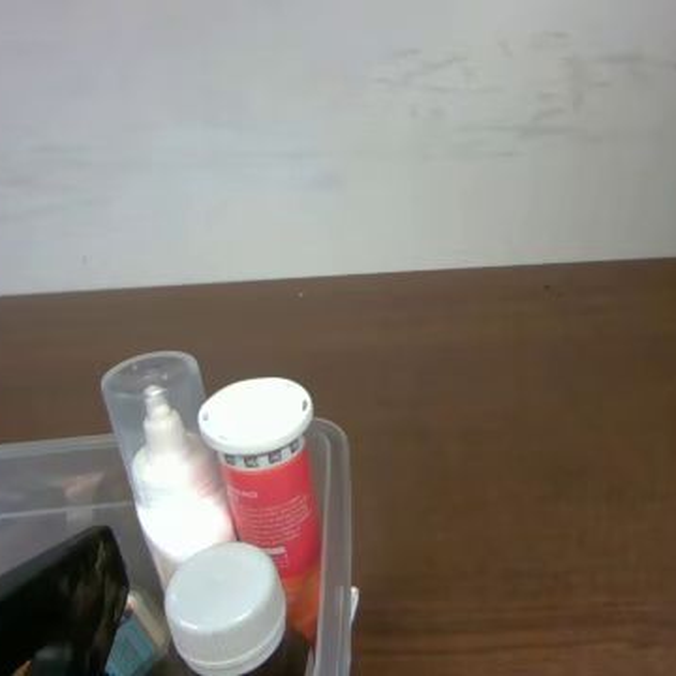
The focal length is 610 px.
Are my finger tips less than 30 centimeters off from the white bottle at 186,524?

yes

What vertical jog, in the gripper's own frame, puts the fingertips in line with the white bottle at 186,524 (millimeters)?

Move the gripper 68 millimeters down.

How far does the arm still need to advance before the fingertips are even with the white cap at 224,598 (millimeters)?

It's 43 millimeters.

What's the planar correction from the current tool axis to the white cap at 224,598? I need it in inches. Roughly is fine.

The gripper should go 2 inches to the left and 2 inches down.

